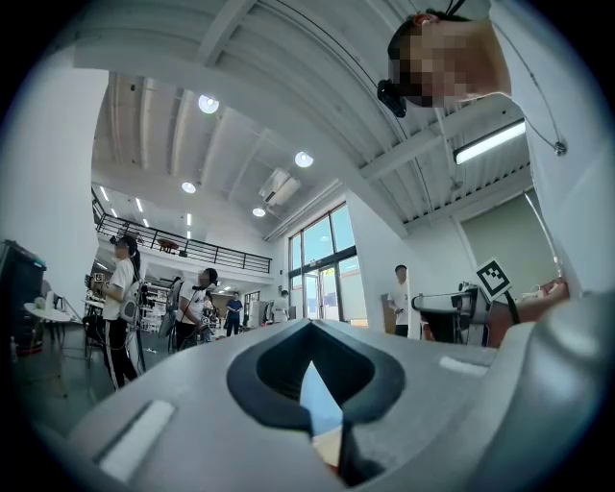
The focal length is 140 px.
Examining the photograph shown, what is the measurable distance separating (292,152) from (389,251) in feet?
13.55

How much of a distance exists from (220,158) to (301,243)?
4505mm

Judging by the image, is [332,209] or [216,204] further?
[216,204]

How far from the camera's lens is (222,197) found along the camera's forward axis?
600.8 cm

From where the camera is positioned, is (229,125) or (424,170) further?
(229,125)

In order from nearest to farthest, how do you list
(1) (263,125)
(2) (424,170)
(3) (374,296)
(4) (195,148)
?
(1) (263,125) → (2) (424,170) → (3) (374,296) → (4) (195,148)

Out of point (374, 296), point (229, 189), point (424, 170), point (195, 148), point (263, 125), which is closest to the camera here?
point (263, 125)

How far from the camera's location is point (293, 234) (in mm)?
6578

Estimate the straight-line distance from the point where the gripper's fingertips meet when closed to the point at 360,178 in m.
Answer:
1.72

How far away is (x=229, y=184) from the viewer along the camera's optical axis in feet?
17.38

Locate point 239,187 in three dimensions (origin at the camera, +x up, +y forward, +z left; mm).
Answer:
(2562, 5535, 2881)

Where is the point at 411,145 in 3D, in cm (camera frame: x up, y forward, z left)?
(106.8, 112.9, -106.8)

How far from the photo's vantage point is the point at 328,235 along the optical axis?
16.457ft

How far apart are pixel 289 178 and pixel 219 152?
105.61 inches

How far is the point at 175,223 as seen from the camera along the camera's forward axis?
5.57m

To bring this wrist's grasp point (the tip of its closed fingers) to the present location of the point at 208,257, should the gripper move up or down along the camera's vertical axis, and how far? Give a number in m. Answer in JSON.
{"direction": "down", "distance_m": 0.279}

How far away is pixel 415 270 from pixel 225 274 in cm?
614.7

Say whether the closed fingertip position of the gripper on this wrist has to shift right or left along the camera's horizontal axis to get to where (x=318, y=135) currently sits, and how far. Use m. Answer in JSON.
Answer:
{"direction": "right", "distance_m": 0.086}

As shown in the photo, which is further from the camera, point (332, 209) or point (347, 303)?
point (332, 209)

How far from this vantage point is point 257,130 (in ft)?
11.54

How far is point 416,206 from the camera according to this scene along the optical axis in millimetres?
2235

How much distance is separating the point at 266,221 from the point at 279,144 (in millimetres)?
3958

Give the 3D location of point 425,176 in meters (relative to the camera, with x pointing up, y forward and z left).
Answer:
(1.027, 1.610, -1.654)

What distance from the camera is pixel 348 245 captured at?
4.29m

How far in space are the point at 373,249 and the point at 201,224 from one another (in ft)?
23.56

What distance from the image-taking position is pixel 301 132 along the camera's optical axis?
1018 mm

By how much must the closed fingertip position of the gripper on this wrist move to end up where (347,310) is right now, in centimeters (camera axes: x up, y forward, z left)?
(-167.5, 367.5, -107.4)
